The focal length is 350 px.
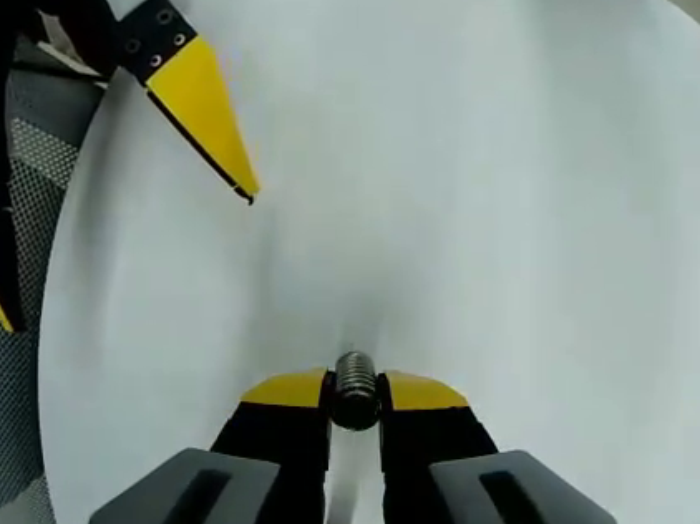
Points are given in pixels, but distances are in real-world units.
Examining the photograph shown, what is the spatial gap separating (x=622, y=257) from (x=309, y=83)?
0.664 ft

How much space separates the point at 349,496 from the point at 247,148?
0.18 metres

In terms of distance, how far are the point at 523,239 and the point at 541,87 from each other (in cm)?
10.0

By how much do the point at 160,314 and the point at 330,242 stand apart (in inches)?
3.56

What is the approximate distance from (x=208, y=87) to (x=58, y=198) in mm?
170

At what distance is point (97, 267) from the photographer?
0.504ft

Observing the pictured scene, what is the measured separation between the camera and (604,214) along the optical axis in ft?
0.53

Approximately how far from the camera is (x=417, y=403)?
89 millimetres

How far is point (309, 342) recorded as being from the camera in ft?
0.50

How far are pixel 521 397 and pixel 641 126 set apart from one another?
199 millimetres

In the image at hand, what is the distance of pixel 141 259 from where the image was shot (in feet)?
0.51

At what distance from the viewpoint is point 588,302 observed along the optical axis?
0.15 metres

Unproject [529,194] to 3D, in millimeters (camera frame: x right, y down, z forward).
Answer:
(92, -32, 161)

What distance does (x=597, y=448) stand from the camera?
14.3cm

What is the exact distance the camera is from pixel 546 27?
0.18 meters

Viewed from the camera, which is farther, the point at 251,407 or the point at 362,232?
the point at 362,232

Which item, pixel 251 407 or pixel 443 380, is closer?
pixel 251 407

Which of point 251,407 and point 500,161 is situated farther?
point 500,161

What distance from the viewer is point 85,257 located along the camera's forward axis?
0.506 feet

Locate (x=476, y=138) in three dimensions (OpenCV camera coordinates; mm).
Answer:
(66, -62, 165)

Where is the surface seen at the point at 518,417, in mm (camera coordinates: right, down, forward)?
(81, 78, 146)
